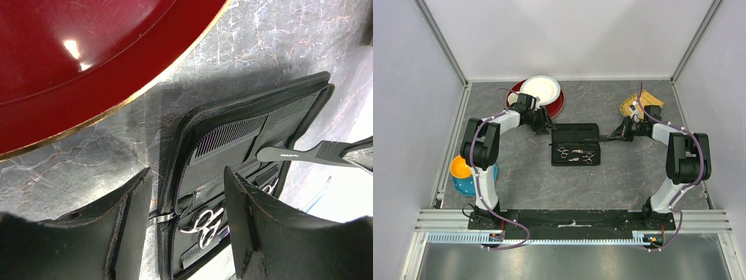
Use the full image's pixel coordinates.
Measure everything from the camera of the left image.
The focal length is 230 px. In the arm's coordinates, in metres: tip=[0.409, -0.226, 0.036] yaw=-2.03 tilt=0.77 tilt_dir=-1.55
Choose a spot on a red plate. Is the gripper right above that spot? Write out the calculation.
Red plate: at (87, 58)
Going straight down, the gripper lands at: (163, 151)
Gap right in the image ≈ -0.040 m
Gap up in the image ≈ 0.073 m
Image right, in the arm's axes = (cos(yaw), sin(yaw)) = (cos(-2.03), sin(-2.03)) = (-0.443, -0.896)
Image up, in the arm's axes = (-sin(yaw), cos(yaw)) = (0.896, -0.443)
Move = gap right · image right + gap up · image up = -0.040 · (-0.443, -0.896) + 0.073 · (0.896, -0.443) = (0.083, 0.004) m
Target = tip + move = (0.409, -0.226) + (0.083, 0.004) = (0.492, -0.222) m
Length of the move = √(0.083² + 0.004²) = 0.083 m
Lined up (within 0.02 m)? 0.083 ≥ 0.02, so no
